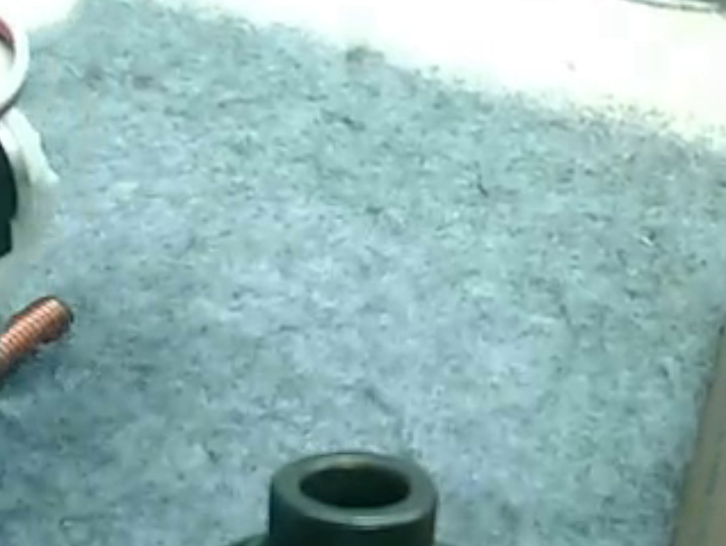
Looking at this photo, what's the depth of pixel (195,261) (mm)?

Roughly 252 mm.

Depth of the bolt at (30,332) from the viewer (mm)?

Somewhere near 227 mm.

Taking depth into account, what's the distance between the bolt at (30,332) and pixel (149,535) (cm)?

5.5 cm

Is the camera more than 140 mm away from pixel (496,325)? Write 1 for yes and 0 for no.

1

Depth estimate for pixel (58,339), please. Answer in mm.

Looks like 234 mm.

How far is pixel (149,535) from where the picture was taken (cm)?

Close to 20.3 cm.

